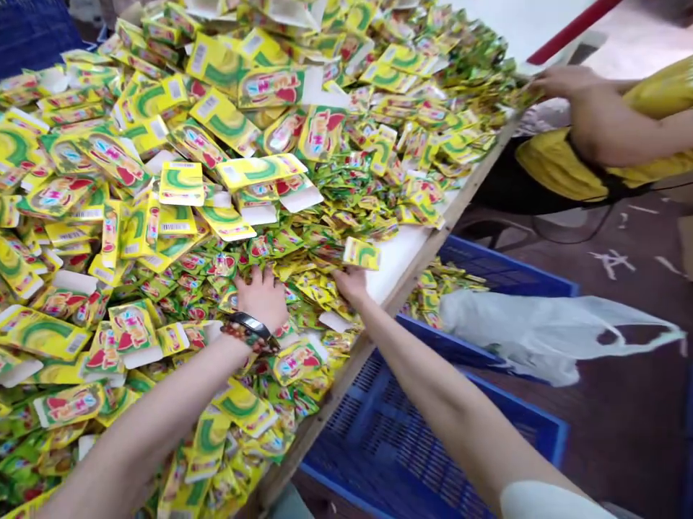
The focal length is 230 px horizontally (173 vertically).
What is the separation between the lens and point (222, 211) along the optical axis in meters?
0.287

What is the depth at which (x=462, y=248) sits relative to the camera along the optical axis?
4.408 ft

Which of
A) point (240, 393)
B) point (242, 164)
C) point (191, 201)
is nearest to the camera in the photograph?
point (191, 201)

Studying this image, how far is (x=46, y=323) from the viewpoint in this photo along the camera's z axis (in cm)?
16.4

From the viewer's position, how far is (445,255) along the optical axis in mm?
1390

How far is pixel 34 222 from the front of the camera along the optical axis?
147 mm

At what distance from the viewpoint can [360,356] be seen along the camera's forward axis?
0.488 m

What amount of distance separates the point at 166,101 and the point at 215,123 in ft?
0.258

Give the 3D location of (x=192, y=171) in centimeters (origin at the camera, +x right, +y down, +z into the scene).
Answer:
(-19.6, -16.6, 25.8)

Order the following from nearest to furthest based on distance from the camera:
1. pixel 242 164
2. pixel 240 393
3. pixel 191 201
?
1. pixel 191 201
2. pixel 242 164
3. pixel 240 393

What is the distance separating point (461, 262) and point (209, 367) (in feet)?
4.308

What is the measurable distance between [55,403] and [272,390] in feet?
1.066

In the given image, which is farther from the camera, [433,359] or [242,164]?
[433,359]

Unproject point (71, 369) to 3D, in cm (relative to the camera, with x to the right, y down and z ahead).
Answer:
(-36.5, 21.8, 18.6)

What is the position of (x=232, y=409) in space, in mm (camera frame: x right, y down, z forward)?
(-158, 307, 310)

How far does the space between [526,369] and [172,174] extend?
1182 millimetres

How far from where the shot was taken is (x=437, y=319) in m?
1.040

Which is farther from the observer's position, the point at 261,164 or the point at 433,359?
the point at 433,359

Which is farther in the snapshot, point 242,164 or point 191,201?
point 242,164

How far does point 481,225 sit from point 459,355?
1315 millimetres

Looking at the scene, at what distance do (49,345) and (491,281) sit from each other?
5.205ft

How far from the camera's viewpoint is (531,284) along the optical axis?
1.409 metres

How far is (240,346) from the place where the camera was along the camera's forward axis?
24.9 cm
